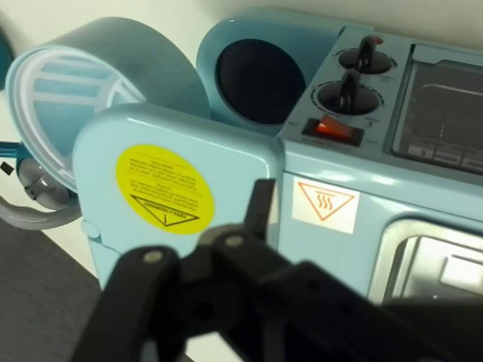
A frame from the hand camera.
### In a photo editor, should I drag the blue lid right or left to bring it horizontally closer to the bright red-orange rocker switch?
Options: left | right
right

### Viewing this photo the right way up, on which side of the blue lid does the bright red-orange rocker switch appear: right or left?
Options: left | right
right

